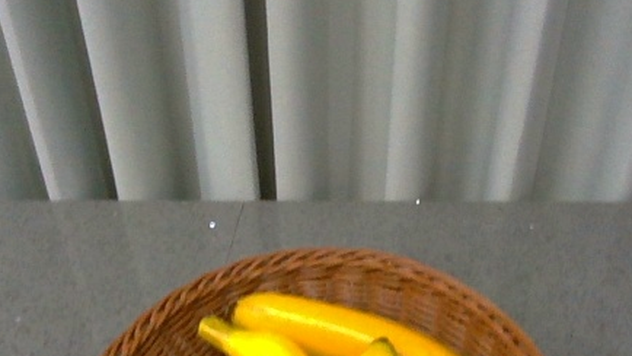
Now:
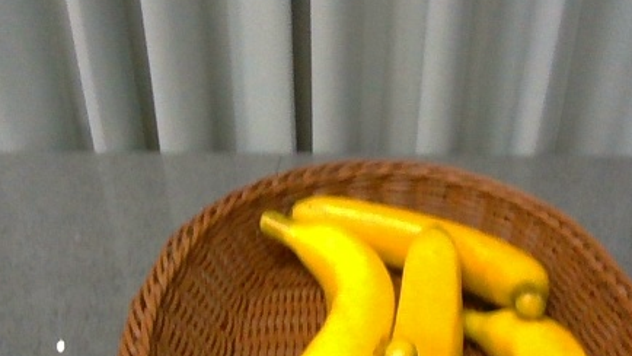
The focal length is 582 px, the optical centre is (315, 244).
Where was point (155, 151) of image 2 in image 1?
[112, 199]
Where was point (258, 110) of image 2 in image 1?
[218, 156]
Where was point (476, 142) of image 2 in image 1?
[449, 185]
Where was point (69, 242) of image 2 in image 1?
[8, 327]
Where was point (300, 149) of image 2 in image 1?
[264, 197]
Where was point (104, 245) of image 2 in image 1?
[45, 331]
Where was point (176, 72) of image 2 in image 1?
[130, 120]
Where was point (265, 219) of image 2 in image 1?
[203, 327]
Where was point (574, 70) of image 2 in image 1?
[551, 114]
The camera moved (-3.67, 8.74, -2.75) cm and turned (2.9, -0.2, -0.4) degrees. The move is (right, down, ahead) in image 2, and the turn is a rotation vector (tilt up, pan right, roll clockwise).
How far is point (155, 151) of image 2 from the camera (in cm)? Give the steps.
In image 1: (112, 199)
Lens distortion: small
Without the rotation = (112, 199) rotated by (-2.9, 0.2, 0.4) degrees = (115, 227)
Disparity in y = 227 - 151 = 76 px
Pixels from centre = 227 - 244 = -17 px
Depth = (focal length × move down - pixels from centre × move ahead) / disparity = (582 × 8.74 - (-17) × (-2.75)) / 76 = (5086.68 - 46.75) / 76 = 5039.93 / 76 = 66.3 cm
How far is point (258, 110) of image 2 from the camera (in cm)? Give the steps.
In image 1: (218, 156)
Lens distortion: small
Without the rotation = (218, 156) rotated by (-2.9, 0.2, 0.4) degrees = (221, 185)
Disparity in y = 185 - 110 = 75 px
Pixels from centre = 185 - 244 = -59 px
Depth = (focal length × move down - pixels from centre × move ahead) / disparity = (582 × 8.74 - (-59) × (-2.75)) / 75 = (5086.68 - 162.25) / 75 = 4924.43 / 75 = 65.7 cm
